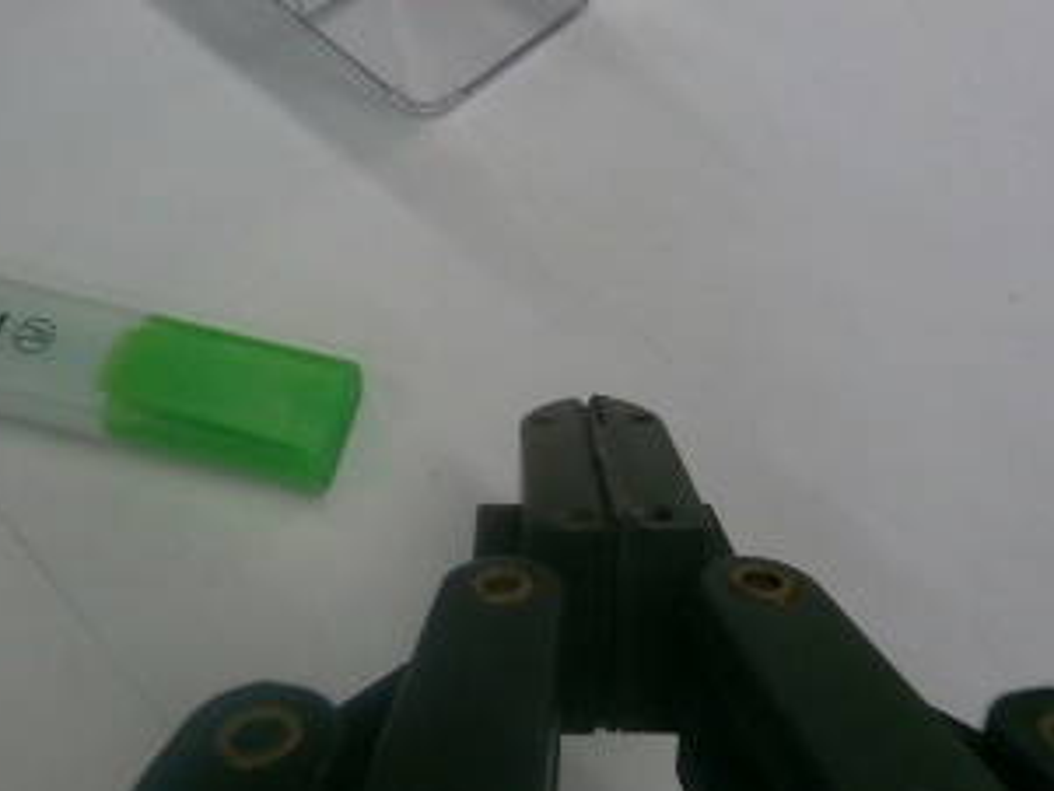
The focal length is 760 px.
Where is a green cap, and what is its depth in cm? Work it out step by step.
Location: (222, 397)
Edge pixels: (104, 368), (348, 430)
Apparent size = sqrt((348 - 104)^2 + (430 - 368)^2) = 252 px
Physical size ≈ 4.3 cm
Distance from the camera = focal length * physical size / apparent size = 760 * 4.3 / 252 = 13.0 cm
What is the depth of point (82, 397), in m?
0.132
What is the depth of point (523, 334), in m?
0.154
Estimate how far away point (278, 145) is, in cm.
16.9
